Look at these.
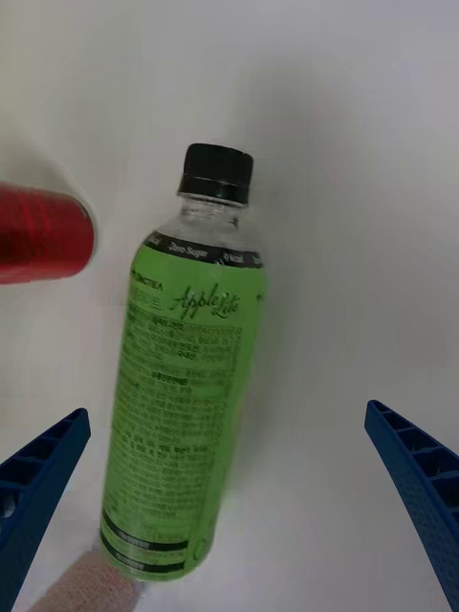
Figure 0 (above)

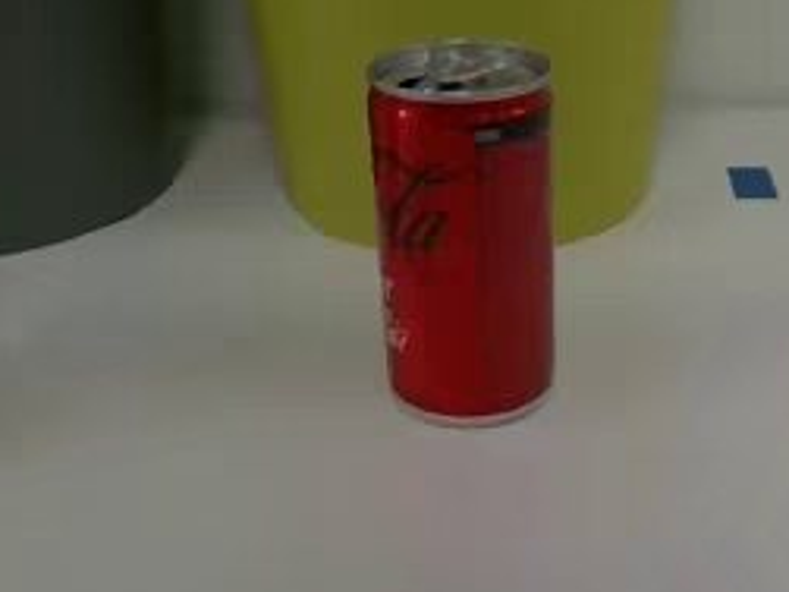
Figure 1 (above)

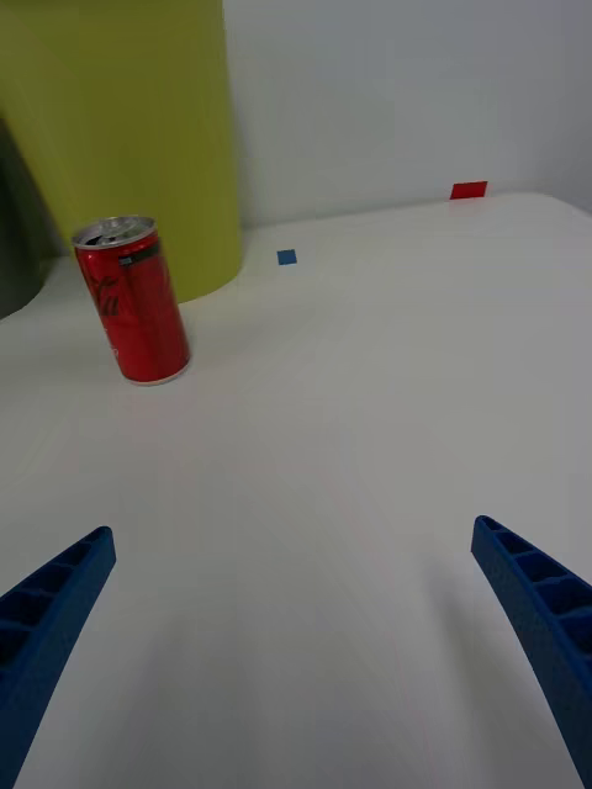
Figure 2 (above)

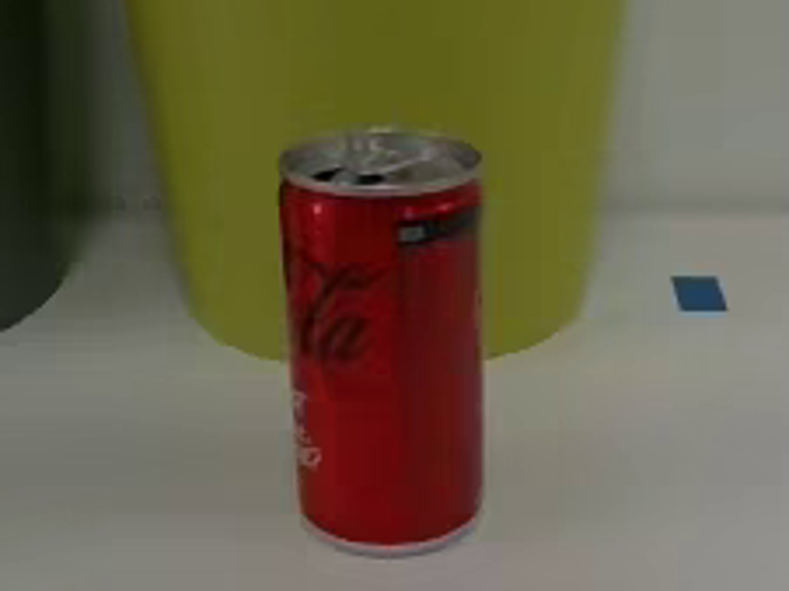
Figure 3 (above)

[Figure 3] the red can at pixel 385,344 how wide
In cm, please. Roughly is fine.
~5 cm

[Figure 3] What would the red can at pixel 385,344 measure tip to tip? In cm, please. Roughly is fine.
~11 cm

